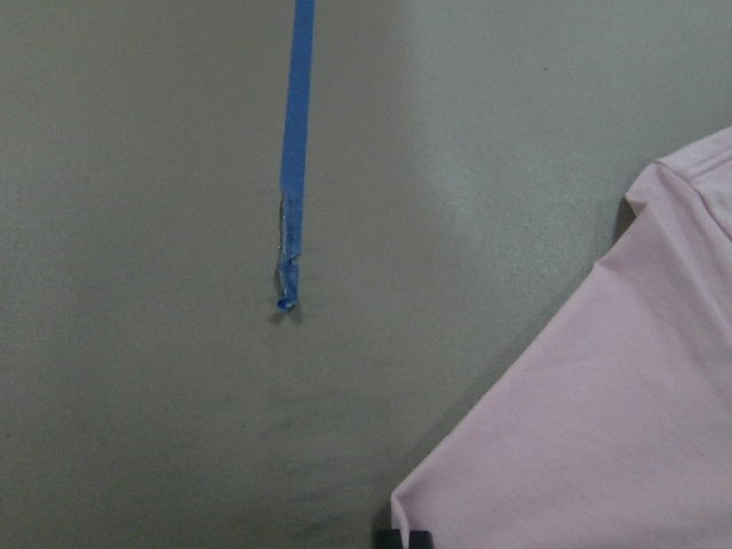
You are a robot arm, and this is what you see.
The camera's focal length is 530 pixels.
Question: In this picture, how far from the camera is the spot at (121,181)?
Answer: 21.3 cm

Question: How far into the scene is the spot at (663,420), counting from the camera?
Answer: 18.3 cm

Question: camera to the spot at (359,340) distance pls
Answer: 18.9 cm

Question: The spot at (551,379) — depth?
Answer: 18.7 cm

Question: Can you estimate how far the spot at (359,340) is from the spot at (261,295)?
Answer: 4.0 cm

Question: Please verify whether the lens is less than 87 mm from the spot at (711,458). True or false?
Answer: False

